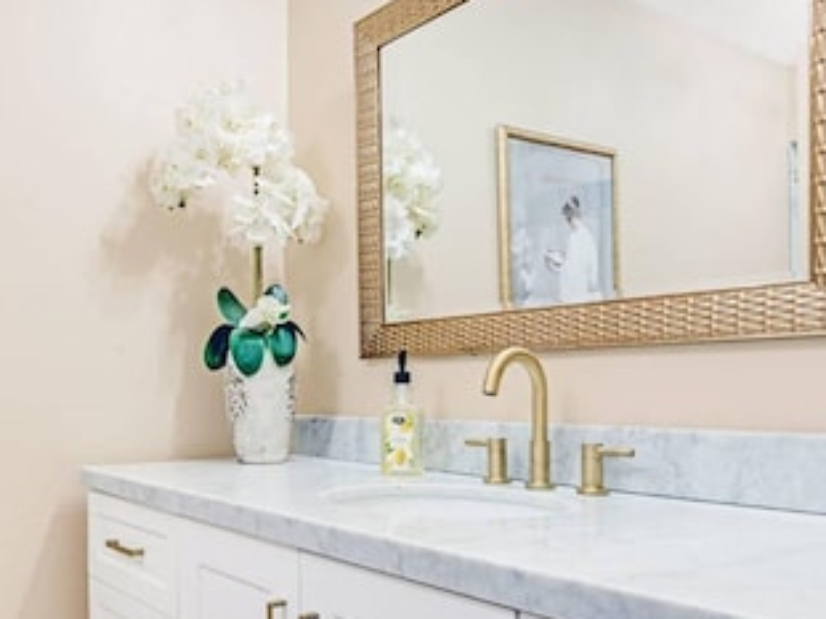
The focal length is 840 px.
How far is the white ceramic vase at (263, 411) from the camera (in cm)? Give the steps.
Edges: (268, 358), (268, 464)
Actual size ≈ 23.0 cm
Size in the image = 464 - 358 = 106 px
Distance from the camera = focal length × actual size / size in the image = 840 × 23.0 / 106 = 182.3 cm
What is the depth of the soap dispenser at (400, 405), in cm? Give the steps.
Edges: (401, 349), (401, 475)
Actual size ≈ 23.6 cm
Size in the image = 475 - 349 = 126 px
Distance from the camera = focal length × actual size / size in the image = 840 × 23.6 / 126 = 157.3 cm
